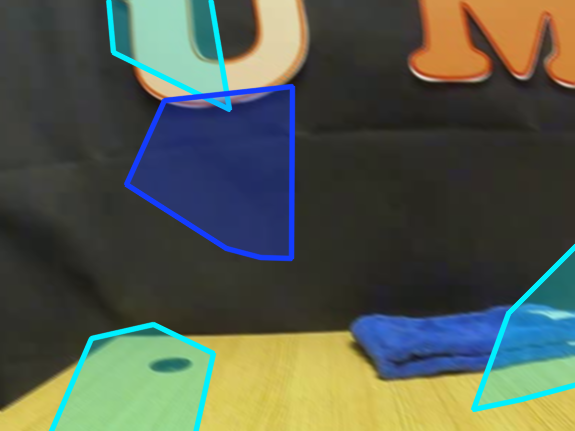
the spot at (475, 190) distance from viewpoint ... 65 cm.
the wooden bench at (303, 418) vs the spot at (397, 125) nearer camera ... The wooden bench at (303, 418).
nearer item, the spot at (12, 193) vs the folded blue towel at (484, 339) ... The folded blue towel at (484, 339).
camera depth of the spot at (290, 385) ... 51 cm.
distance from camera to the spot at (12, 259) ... 67 cm.
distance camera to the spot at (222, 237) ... 71 cm.
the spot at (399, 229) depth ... 68 cm.
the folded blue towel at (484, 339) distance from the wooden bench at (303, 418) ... 27 cm.
